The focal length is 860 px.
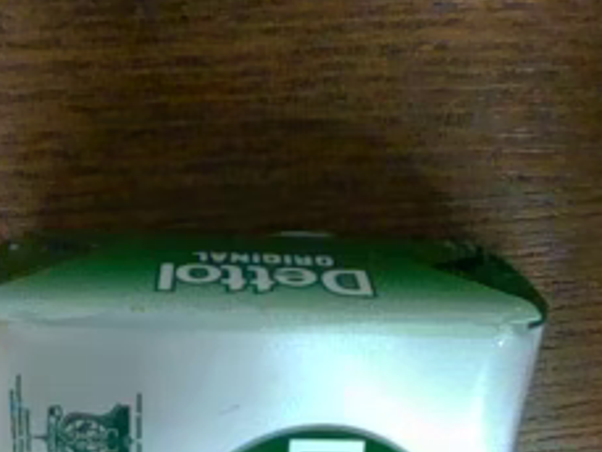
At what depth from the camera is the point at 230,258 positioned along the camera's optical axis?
0.285 feet

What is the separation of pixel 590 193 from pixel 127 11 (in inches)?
2.25

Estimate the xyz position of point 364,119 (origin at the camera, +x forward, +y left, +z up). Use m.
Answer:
(0.099, -0.007, 0.012)

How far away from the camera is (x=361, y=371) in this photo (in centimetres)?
7.9

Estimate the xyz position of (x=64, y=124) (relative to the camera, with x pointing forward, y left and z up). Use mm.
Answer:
(96, 27, 11)

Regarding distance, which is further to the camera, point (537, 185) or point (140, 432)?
point (537, 185)

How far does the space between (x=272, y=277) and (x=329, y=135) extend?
2.3cm

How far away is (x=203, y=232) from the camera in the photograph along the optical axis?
10.0 cm

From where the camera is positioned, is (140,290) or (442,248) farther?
(442,248)

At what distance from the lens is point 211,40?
0.312 ft

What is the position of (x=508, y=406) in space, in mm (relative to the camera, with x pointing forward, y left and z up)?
(83, -20, -18)

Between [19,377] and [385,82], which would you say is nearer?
[19,377]

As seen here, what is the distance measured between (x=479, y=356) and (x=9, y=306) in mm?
44

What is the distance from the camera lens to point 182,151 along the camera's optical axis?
0.098m

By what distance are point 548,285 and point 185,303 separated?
0.166ft

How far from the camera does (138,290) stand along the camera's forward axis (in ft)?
0.259

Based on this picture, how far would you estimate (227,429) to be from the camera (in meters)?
0.079

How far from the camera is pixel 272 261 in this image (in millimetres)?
87

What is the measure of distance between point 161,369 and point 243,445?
0.036ft

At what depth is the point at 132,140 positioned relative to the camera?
0.320 feet
